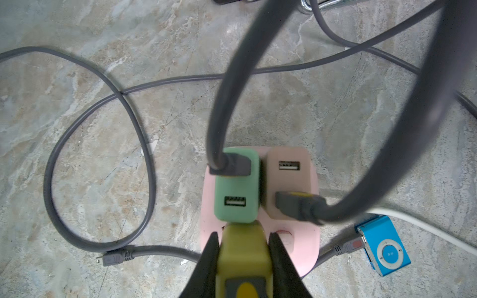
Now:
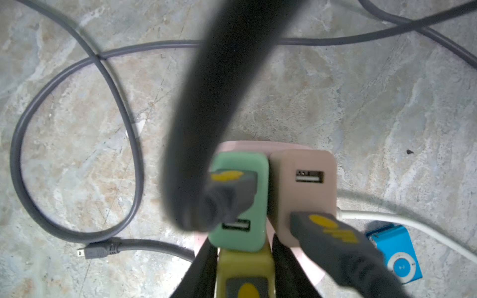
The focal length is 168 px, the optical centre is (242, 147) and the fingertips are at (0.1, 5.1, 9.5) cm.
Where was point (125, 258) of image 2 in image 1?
[138, 265]
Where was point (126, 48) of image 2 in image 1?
[143, 85]
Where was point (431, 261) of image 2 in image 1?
[419, 249]
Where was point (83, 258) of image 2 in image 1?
[100, 266]
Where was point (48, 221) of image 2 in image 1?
[71, 234]
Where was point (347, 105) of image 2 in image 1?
[324, 115]
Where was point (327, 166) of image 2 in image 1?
[302, 157]
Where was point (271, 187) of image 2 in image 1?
[262, 180]
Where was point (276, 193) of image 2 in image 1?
[265, 183]
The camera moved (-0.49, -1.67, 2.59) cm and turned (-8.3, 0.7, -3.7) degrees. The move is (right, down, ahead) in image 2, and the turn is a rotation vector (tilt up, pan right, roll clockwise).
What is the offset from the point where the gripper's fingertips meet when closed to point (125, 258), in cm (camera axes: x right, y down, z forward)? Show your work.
In image 1: (138, 265)
Lens distortion: small
Without the rotation = (138, 265) rotated by (8.3, -0.7, 3.7) degrees = (138, 226)
Disparity in y = 226 - 258 = -32 px
Pixels from centre = 226 - 147 = 79 px
Depth = (focal length * move down - pixels from centre * move ahead) / disparity = (168 * (-1.67) - 79 * 2.59) / (-32) = (-280.56 - 204.61) / (-32) = -485.17 / (-32) = 15.2 cm
Right of the camera: about -10.6 cm
Down from the camera: about 9.4 cm
From the fingertips = (right, down, depth) - fingertips = (-10.6, 9.4, 15.2) - (0.1, 5.1, 9.5) = (-10.7, 4.3, 5.7) cm
Between the fingers? no
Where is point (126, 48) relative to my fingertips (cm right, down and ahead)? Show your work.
In image 1: (143, 85)
Lens distortion: small, but non-square pixels can throw off triangulation
Depth: about 15.4 cm
Right of the camera: about -10.7 cm
Down from the camera: about -8.5 cm
From the fingertips = (right, down, depth) - fingertips = (-10.7, -8.5, 15.4) - (0.1, 5.1, 9.5) = (-10.8, -13.6, 5.9) cm
Between the fingers? no
